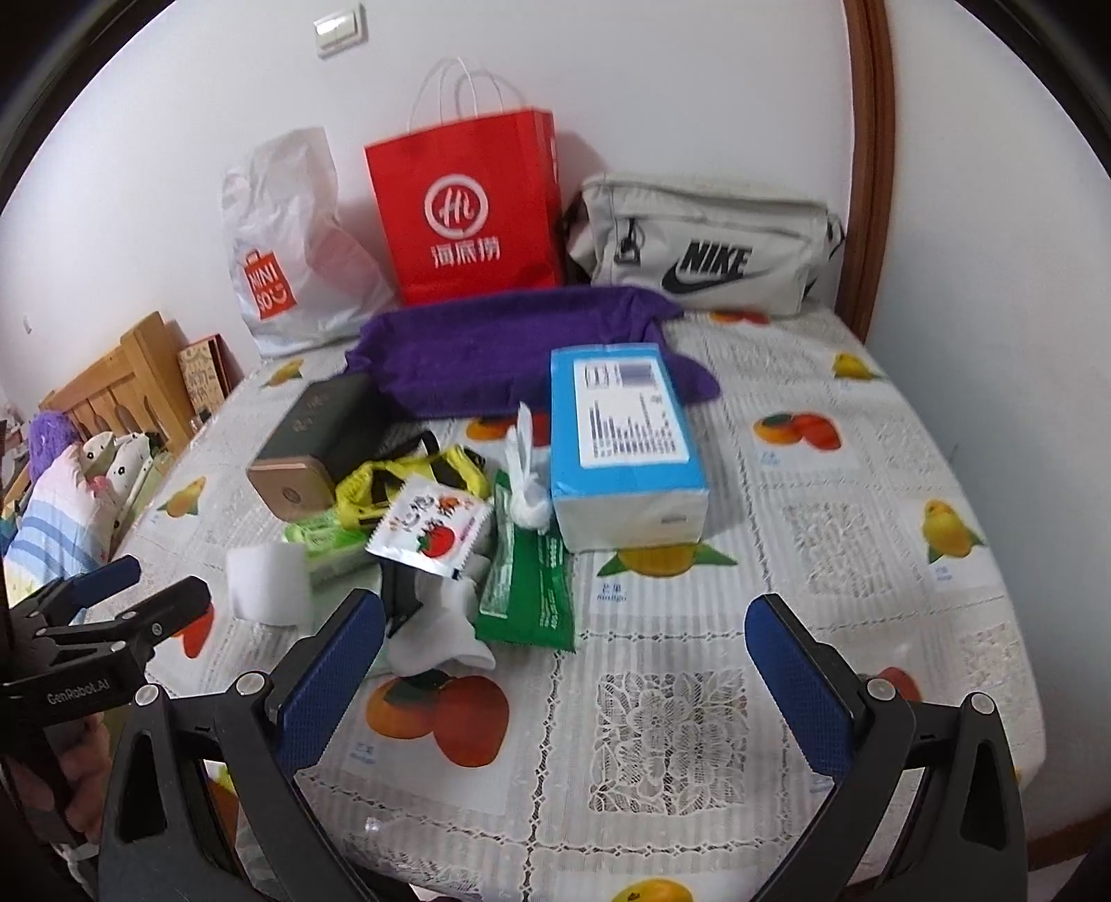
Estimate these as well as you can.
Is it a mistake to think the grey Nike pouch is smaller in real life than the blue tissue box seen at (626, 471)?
yes

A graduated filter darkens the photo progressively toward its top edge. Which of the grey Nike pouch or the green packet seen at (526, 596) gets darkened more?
the grey Nike pouch

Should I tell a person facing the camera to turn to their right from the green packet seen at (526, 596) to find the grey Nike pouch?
no

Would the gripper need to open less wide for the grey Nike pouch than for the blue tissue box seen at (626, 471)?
no

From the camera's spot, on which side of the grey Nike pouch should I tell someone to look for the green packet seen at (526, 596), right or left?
left

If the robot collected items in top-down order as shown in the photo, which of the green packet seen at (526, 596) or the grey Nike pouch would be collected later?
the green packet

